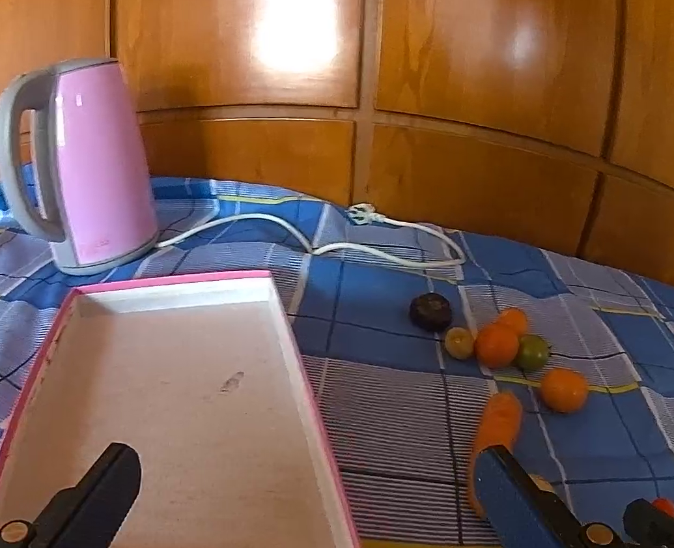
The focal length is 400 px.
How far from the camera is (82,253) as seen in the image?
0.373 meters

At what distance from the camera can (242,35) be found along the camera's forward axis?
1.550 ft

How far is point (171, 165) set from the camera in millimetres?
562

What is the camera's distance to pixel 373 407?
0.851 ft

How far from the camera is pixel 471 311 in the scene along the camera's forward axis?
39.1cm

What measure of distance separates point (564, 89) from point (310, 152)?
1.278 feet

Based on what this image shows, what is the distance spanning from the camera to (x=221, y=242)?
44.1 cm

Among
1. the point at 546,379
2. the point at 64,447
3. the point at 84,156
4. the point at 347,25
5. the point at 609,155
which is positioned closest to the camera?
the point at 64,447

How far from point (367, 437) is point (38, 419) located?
0.217m

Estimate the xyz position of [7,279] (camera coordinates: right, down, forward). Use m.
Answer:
(-0.403, -0.009, 0.371)

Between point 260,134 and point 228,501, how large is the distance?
1.585 ft

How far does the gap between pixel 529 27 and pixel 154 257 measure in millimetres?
578

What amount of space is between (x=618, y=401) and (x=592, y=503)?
13.3cm

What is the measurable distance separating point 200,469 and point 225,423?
1.49 inches

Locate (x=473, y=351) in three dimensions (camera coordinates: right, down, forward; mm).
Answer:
(114, 62, 316)

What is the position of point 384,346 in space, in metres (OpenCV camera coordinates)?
(0.040, 0.059, 0.325)

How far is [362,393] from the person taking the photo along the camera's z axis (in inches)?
10.67

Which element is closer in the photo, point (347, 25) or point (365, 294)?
point (365, 294)

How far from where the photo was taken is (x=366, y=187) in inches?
22.49

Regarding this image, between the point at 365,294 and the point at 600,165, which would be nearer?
the point at 365,294

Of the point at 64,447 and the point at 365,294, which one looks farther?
the point at 365,294

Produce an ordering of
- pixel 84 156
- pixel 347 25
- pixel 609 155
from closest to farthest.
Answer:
pixel 84 156, pixel 347 25, pixel 609 155

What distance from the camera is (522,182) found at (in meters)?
0.542
